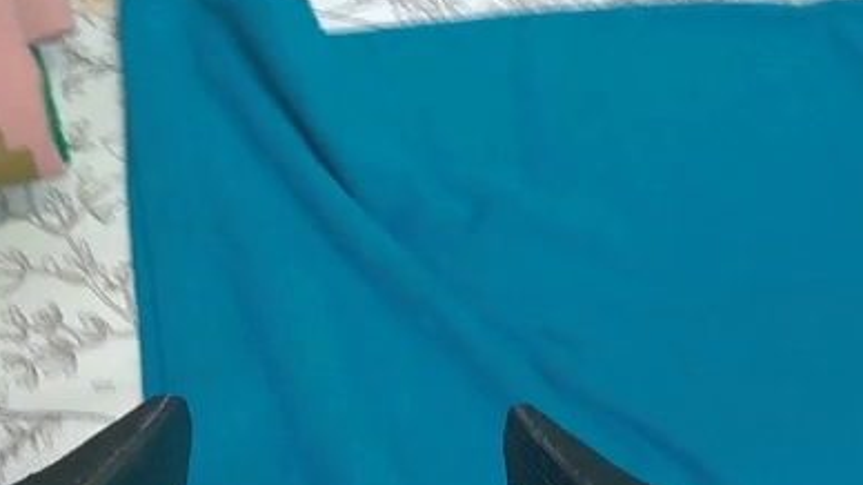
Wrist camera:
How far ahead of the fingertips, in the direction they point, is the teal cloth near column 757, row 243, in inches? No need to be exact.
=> Roughly 6 inches
